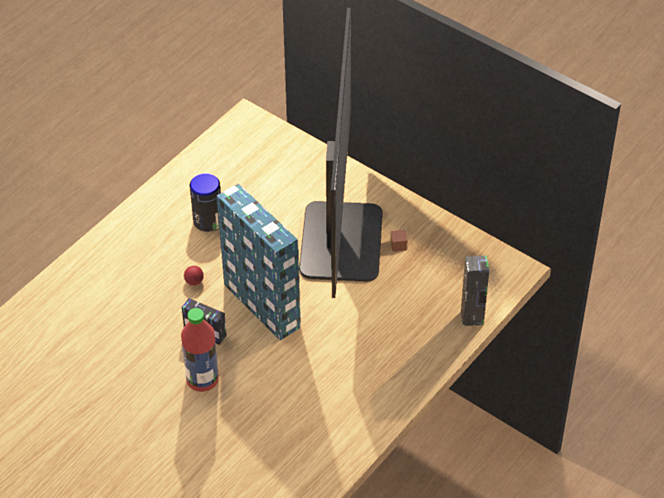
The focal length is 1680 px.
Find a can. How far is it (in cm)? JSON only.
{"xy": [205, 201], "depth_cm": 356.1}
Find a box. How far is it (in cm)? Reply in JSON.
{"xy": [260, 261], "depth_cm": 331.8}
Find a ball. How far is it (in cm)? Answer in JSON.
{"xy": [193, 275], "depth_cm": 350.9}
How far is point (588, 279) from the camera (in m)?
3.800
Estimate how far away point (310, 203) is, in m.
3.678
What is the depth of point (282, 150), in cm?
379.9
